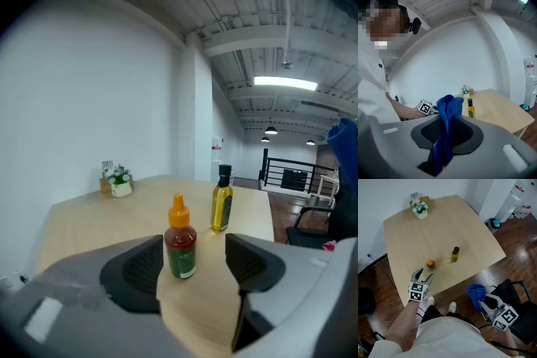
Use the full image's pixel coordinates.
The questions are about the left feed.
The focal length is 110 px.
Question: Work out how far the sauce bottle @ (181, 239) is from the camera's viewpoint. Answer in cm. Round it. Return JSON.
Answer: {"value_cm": 14}

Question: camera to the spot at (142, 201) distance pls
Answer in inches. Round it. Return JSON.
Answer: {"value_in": 21}

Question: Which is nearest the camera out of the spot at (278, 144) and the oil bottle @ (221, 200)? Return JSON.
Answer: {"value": "oil bottle @ (221, 200)"}

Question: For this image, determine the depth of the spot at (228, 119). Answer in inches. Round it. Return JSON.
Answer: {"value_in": 107}

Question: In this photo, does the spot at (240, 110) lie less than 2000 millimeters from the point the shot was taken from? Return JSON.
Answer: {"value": false}

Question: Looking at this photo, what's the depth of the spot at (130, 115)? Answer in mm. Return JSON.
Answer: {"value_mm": 779}

